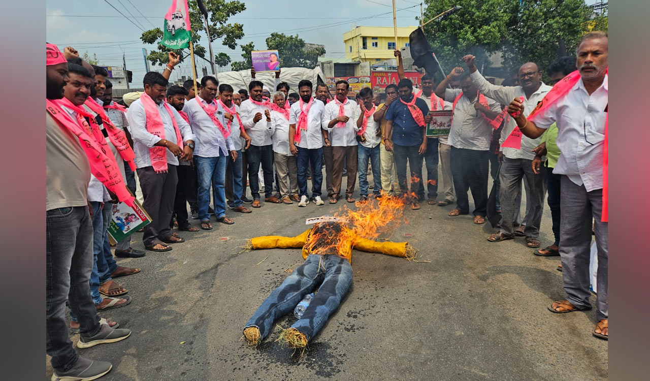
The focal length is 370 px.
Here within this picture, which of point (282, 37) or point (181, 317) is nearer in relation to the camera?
point (181, 317)

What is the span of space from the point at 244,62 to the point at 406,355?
32.7 metres

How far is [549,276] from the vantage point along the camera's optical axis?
4.32 m

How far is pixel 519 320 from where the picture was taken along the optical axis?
3.39 m

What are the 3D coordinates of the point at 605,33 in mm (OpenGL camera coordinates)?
(2515, 1407, -3289)

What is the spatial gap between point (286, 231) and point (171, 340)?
311 cm

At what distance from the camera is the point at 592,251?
12.2ft

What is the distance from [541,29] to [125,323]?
895 inches

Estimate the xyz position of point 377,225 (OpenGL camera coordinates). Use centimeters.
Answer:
(85, -57, -591)

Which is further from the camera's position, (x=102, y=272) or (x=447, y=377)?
(x=102, y=272)

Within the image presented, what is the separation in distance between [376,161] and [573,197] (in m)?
4.96

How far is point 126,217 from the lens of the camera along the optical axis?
486cm

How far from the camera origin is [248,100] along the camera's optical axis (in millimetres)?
8258

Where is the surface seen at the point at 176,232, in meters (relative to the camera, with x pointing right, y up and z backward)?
(-2.63, -0.74, -6.49)

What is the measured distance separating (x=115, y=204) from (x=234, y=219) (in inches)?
105

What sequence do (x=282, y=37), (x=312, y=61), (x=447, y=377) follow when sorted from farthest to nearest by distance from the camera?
(x=312, y=61) → (x=282, y=37) → (x=447, y=377)

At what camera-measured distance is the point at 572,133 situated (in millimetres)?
3379

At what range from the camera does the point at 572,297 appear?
3613 millimetres

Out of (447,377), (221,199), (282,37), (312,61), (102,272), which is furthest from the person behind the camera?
(312,61)

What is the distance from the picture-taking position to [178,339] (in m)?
3.25

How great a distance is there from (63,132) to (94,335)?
1818 millimetres

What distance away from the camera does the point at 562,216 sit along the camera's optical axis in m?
3.72
